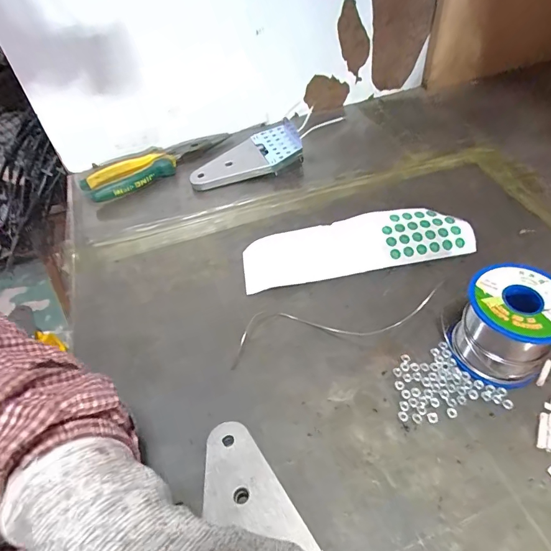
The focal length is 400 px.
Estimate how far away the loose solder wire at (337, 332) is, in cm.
33.7
